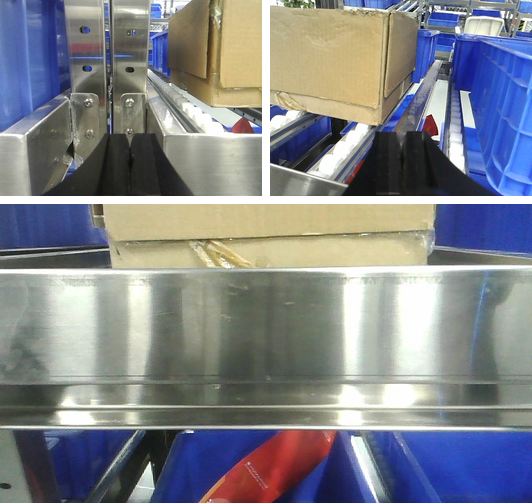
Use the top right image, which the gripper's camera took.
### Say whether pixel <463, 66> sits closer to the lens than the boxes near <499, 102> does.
No.

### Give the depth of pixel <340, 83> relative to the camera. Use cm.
Roughly 35.2 centimetres from the viewpoint.

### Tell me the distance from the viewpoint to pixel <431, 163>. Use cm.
The depth is 8.2 centimetres.

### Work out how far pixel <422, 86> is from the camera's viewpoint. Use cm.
It's 62.3 centimetres away.

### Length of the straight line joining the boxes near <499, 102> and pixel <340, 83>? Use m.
About 0.251 metres apart.

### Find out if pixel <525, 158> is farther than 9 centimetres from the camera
Yes.

